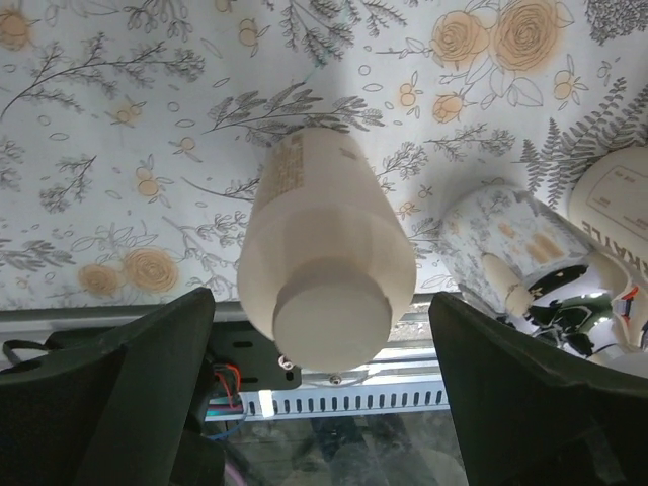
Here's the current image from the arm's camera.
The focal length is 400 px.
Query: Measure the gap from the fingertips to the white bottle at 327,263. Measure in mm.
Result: 25 mm
